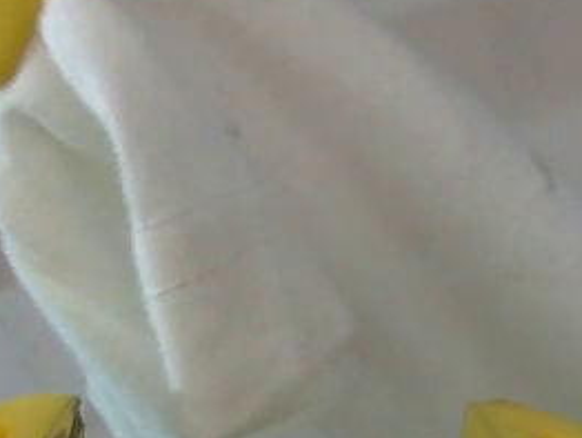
- I want to know how far the spot at pixel (556, 365) is from the camera.
- 12.6 cm
- Please tell me the depth of the spot at pixel (374, 174) as seen from the camera.
- 11.6 cm
- Is the separation between the spot at pixel (218, 27) and the camera under 5.5 cm?
- nope
